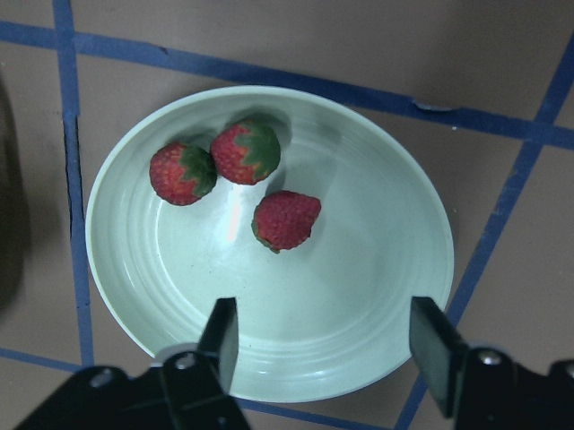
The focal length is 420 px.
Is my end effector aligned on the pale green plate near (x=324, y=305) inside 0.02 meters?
No.

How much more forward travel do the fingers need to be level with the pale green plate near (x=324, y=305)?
0.089 meters.

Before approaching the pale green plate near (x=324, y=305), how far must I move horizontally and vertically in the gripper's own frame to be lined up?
0.005 meters right, 0.036 meters down.

